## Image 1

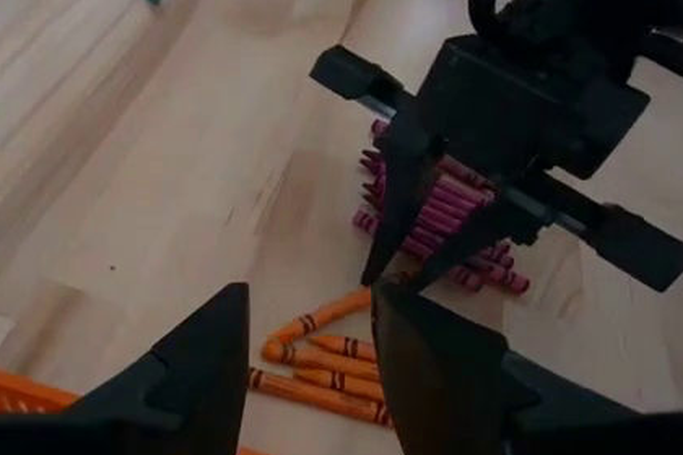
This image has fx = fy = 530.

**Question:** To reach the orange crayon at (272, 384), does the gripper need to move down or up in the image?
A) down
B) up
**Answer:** A) down

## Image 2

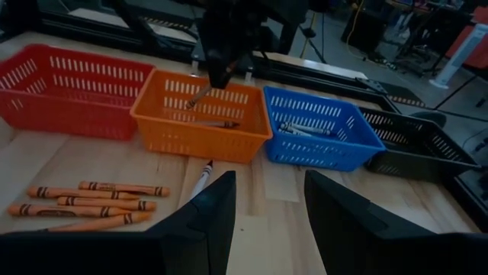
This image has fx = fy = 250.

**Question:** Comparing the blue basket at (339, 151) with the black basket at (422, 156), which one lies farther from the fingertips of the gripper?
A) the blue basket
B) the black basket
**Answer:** B) the black basket

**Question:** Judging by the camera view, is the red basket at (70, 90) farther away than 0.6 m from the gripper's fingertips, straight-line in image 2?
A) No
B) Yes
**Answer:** A) No

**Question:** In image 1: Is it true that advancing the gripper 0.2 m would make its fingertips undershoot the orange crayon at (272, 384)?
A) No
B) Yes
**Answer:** A) No

